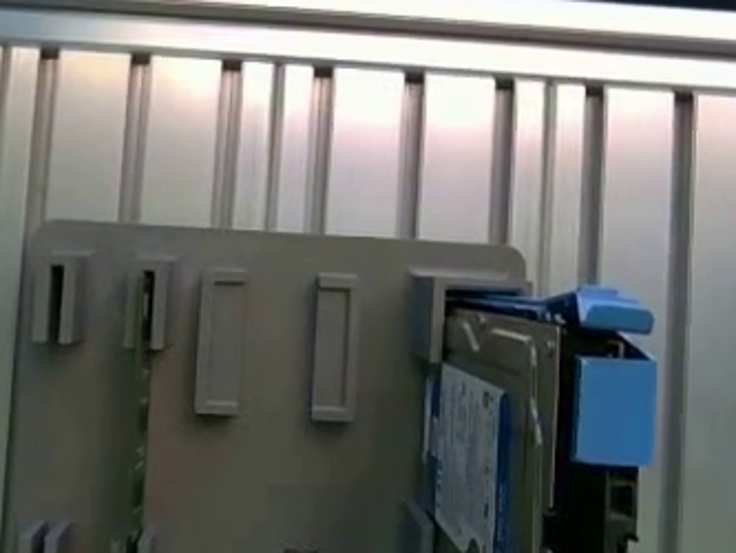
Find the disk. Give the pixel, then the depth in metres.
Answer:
(471, 463), 0.297 metres

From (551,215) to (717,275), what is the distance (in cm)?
7.7

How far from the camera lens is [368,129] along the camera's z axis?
378 millimetres

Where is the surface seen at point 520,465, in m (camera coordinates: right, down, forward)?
(0.041, 0.051, 0.248)

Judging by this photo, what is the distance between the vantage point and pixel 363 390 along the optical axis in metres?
0.37

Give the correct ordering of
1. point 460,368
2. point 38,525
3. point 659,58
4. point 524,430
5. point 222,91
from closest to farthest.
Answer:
point 524,430, point 460,368, point 38,525, point 222,91, point 659,58

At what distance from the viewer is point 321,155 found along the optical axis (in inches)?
14.82

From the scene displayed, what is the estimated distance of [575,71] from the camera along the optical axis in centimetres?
38.9

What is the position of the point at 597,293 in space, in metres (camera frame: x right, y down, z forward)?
(0.057, 0.004, 0.229)

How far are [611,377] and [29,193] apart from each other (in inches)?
9.82

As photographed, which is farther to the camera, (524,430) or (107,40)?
(107,40)

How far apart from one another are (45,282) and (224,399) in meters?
0.09

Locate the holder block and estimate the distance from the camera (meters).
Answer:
(268,512), 0.364 meters

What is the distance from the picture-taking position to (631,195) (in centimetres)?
39.4

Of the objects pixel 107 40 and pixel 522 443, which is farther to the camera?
pixel 107 40

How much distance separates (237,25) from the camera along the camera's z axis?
37.1 cm

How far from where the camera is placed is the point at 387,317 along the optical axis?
370 millimetres

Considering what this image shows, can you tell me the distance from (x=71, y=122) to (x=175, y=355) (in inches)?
4.28

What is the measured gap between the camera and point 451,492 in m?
0.32
